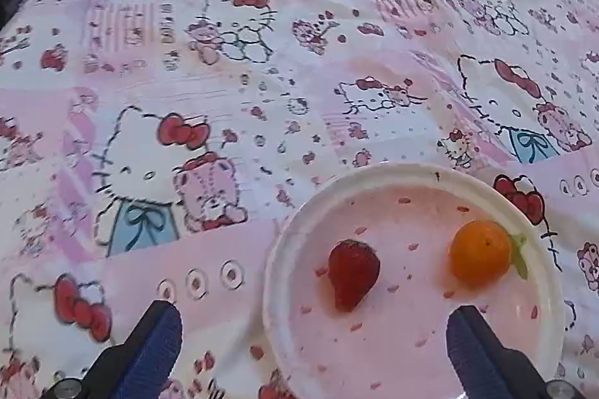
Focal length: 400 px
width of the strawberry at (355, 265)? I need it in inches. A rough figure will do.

1 in

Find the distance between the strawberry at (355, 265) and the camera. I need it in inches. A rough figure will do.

9 in

